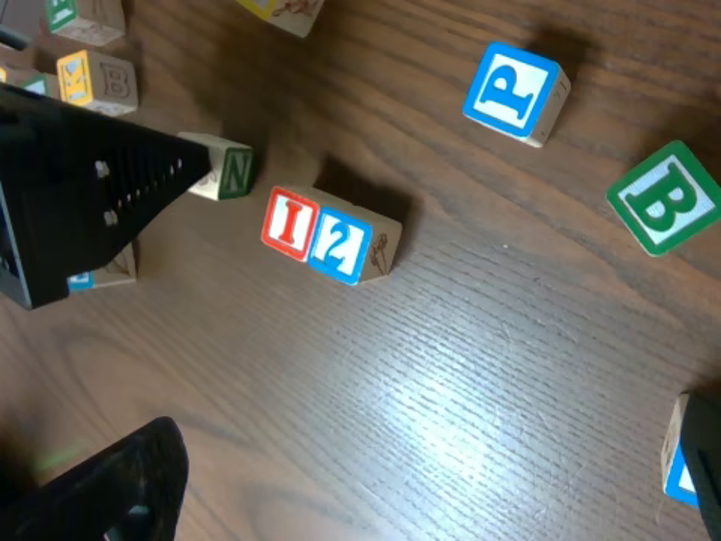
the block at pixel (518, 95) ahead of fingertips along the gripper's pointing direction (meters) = 0.121
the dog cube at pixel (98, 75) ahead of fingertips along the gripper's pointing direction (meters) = 0.239
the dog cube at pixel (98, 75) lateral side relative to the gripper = left
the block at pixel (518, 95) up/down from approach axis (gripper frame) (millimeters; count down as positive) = -54
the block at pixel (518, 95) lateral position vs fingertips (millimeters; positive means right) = +37
